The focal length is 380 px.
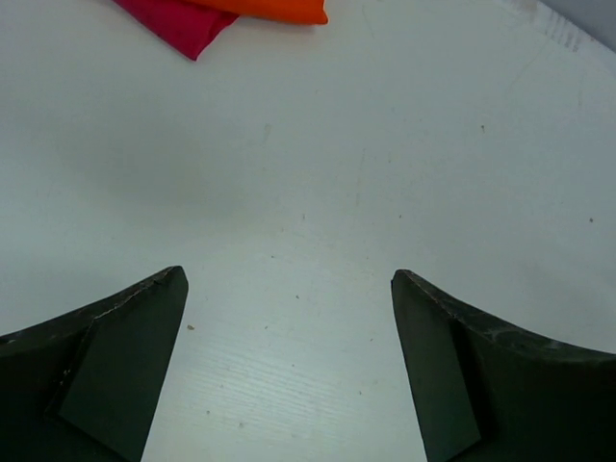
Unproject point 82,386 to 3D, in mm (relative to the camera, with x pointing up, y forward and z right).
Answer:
(-33, 82, -48)

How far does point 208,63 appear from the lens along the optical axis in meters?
0.372

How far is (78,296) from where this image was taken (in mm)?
326

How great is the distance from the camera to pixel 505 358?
67 millimetres

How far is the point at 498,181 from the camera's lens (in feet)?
1.520

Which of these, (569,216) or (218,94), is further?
(569,216)

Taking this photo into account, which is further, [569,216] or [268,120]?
[569,216]

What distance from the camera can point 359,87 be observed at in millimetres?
418

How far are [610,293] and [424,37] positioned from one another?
0.419m

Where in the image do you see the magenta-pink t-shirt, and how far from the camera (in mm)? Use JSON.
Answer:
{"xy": [178, 21], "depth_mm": 345}

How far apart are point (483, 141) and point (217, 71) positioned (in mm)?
324

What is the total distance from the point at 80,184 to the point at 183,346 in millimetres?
172

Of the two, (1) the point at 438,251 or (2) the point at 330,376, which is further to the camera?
(1) the point at 438,251

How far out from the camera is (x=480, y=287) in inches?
17.55

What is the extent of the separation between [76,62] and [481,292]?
48.6 centimetres

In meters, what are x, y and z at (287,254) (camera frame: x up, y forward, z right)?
(-0.020, 0.382, -0.013)

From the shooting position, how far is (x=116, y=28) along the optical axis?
1.150 feet

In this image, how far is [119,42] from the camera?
0.350m
